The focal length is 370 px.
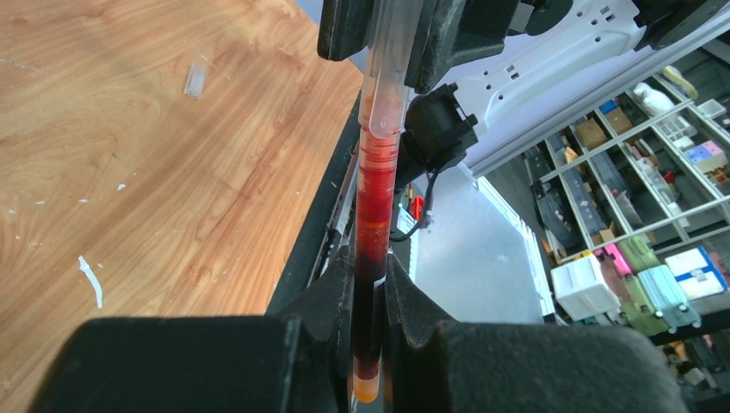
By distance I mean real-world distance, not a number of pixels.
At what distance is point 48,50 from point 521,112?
723 millimetres

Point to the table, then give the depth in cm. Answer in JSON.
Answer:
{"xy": [129, 172], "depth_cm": 26.8}

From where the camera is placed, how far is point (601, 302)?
333.0 cm

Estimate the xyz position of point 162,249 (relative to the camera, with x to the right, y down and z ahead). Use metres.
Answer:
(-0.147, 0.028, 0.259)

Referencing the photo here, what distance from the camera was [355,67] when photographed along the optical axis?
2.184 ft

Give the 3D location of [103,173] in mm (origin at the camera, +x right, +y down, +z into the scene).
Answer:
(-185, -26, 254)

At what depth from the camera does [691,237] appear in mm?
3532

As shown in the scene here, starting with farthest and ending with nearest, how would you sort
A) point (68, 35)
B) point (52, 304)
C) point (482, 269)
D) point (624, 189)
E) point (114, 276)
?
1. point (624, 189)
2. point (482, 269)
3. point (68, 35)
4. point (114, 276)
5. point (52, 304)

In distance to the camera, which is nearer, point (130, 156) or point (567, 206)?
point (130, 156)

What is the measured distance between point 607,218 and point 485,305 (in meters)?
4.40

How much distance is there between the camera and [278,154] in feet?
1.31

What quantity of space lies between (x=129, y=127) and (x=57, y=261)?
11.9 cm

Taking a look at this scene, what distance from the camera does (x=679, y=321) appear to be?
3225 mm

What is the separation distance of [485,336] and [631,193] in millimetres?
5080

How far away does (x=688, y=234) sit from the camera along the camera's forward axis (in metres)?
3.56

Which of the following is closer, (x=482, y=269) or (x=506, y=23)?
(x=506, y=23)

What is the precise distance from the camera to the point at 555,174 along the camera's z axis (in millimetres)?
4559

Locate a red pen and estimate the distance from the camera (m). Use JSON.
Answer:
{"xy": [376, 194], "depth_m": 0.108}

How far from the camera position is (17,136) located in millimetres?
227
